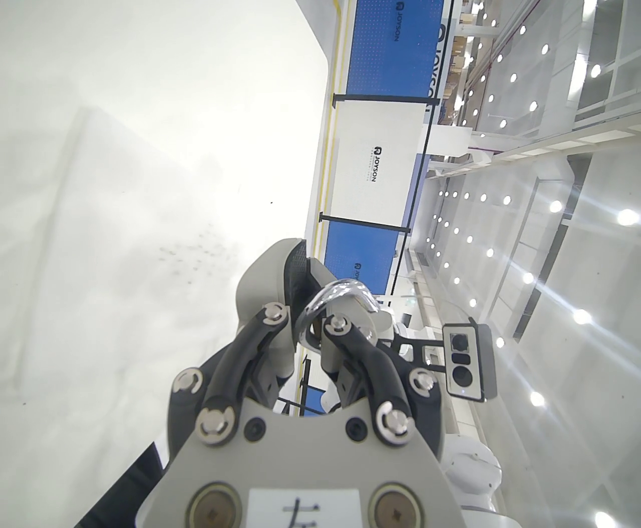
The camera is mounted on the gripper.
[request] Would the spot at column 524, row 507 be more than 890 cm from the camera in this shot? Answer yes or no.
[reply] no
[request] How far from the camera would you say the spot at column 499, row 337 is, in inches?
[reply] 288 in
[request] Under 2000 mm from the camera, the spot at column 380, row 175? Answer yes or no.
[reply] no
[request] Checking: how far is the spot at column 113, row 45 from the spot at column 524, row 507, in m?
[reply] 8.42 m
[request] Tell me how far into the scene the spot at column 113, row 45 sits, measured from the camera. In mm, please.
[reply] 150 mm
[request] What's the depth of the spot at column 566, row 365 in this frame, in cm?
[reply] 539 cm
